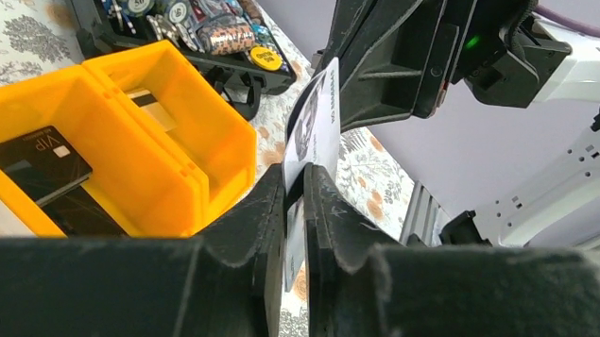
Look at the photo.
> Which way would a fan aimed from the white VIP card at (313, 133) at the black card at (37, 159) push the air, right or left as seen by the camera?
left
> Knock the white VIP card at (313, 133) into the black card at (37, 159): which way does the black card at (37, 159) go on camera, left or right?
left
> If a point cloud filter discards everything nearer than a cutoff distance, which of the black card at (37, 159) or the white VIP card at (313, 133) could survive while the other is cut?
the black card
